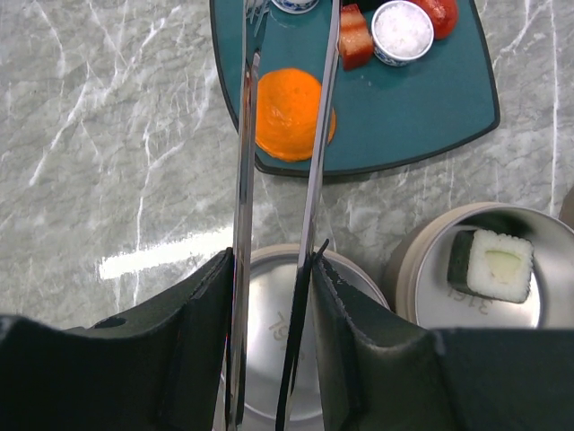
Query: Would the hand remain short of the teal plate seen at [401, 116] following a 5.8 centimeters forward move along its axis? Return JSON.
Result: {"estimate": true}
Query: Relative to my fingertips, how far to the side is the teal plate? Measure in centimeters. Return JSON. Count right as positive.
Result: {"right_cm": 8.4}
